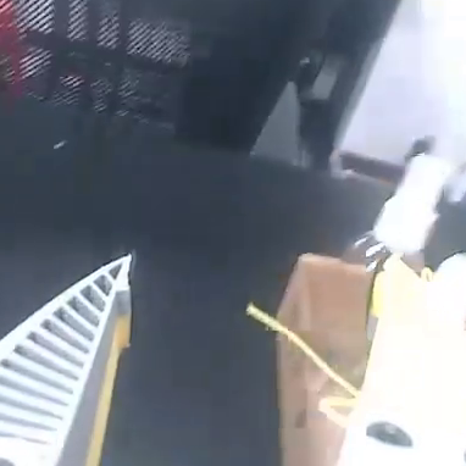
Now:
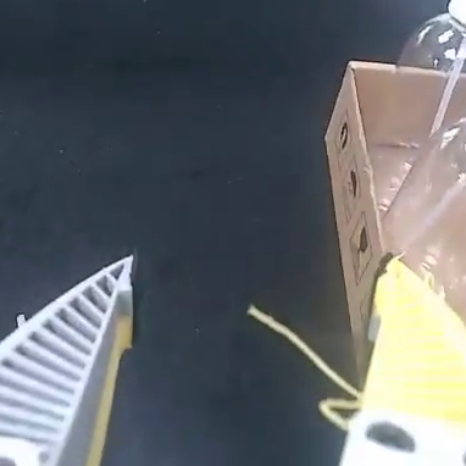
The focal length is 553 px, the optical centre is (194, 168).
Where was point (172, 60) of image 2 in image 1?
[154, 230]
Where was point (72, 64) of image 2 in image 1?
[67, 224]
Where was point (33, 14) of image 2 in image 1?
[39, 176]
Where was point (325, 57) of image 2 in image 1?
[284, 241]
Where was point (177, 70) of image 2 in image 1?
[157, 239]
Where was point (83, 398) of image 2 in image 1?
on the gripper
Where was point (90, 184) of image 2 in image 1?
hidden
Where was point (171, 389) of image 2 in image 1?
out of view
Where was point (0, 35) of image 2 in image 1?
[8, 193]
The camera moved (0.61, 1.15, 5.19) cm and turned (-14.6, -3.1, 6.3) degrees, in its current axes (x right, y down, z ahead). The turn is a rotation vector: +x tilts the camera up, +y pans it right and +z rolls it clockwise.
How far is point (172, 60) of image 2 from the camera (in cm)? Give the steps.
Same point in image 1: (154, 230)
Lens distortion: small
With the camera's turn undone = (154, 230) rotated by (14.6, 3.1, -6.3) degrees = (183, 91)
Disparity in y = 91 - 60 = 31 px
Pixels from centre = 91 - 168 = -77 px
Depth = (focal length × move down - pixels from centre × move ahead) / disparity = (553 × 1.15 - (-77) × 5.19) / 31 = (635.95 - (-399.63)) / 31 = 1035.58 / 31 = 33.4 cm
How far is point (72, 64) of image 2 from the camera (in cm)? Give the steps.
Same point in image 1: (67, 224)
Lens distortion: small
With the camera's turn undone = (67, 224) rotated by (14.6, 3.1, -6.3) degrees = (97, 95)
Disparity in y = 95 - 64 = 31 px
Pixels from centre = 95 - 168 = -73 px
Depth = (focal length × move down - pixels from centre × move ahead) / disparity = (553 × 1.15 - (-73) × 5.19) / 31 = (635.95 - (-378.87)) / 31 = 1014.82 / 31 = 32.7 cm
